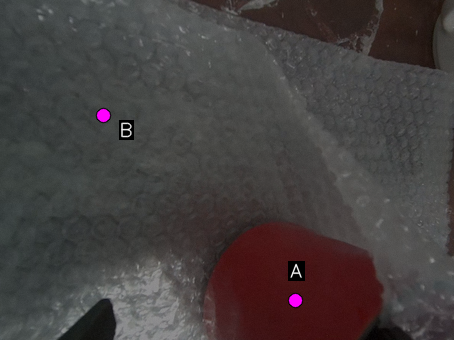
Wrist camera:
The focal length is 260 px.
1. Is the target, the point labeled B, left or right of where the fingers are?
The point labeled B? left.
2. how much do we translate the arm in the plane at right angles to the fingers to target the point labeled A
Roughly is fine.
2 centimetres to the right and 1 centimetre up to line up with the point labeled A.
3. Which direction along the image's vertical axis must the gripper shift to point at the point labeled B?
Needs to go up.
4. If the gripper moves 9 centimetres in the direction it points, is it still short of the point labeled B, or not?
No.
